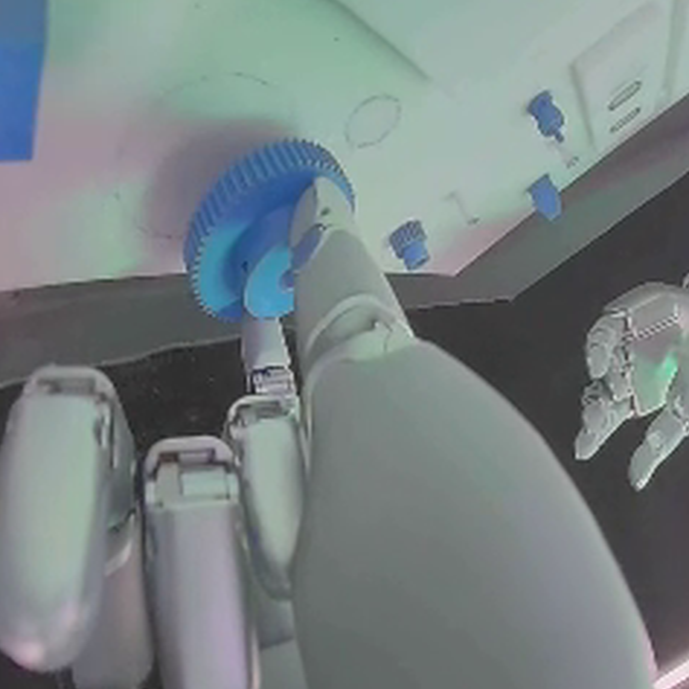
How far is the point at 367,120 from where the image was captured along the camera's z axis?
0.478 feet

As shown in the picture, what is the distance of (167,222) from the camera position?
141mm

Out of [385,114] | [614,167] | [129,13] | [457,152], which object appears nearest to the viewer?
[129,13]

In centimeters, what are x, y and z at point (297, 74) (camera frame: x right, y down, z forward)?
(-1.5, -6.8, 11.3)

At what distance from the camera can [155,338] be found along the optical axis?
8.50 inches

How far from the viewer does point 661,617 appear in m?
0.80

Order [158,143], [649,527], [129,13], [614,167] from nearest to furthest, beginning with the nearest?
[129,13] < [158,143] < [614,167] < [649,527]

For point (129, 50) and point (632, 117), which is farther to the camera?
point (632, 117)

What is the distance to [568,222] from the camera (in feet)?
1.40

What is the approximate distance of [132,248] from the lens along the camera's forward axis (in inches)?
5.57

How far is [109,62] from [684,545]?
1.35 m

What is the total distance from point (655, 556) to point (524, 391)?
571 mm

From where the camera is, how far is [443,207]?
0.24 m

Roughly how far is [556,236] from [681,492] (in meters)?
0.86

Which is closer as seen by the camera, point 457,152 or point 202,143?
point 202,143

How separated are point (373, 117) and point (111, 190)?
0.319 feet

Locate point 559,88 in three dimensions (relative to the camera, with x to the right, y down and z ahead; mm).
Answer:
(112, -112, 175)

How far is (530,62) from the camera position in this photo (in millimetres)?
149

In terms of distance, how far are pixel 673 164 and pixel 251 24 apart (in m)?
0.58

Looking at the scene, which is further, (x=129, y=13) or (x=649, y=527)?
(x=649, y=527)

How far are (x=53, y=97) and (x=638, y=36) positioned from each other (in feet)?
0.77

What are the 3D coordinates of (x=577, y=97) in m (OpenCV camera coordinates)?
(0.130, -0.117, 0.186)

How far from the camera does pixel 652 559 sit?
82.9 centimetres
